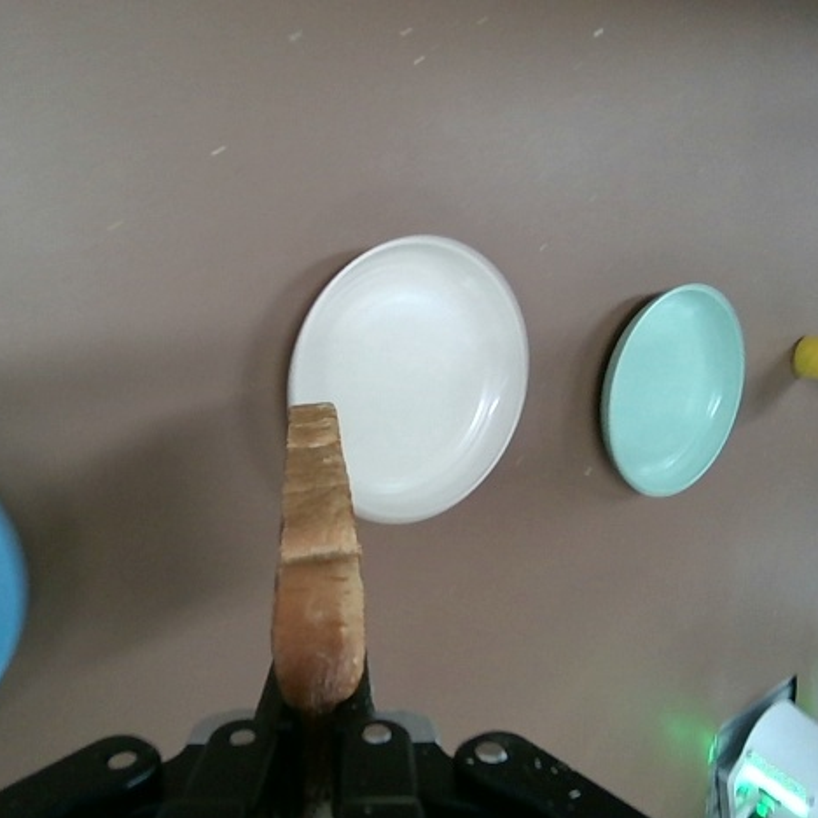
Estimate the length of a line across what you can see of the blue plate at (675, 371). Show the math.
Real size ≈ 20.1 cm
Edges: (653, 495), (691, 286)
Size in pixels = √((691 − 653)² + (495 − 286)²) = 212 px
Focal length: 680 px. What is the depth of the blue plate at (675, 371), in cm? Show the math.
Distance from the camera = focal length × real size ÷ size in pixels = 680 × 20.1 ÷ 212 = 64.5 cm
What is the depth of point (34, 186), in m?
0.35
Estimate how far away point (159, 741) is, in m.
0.45
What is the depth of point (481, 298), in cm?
50.5
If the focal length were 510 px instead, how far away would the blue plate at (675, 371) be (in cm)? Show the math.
Distance from the camera = focal length × real size ÷ size in pixels = 510 × 20.1 ÷ 212 = 48.4 cm
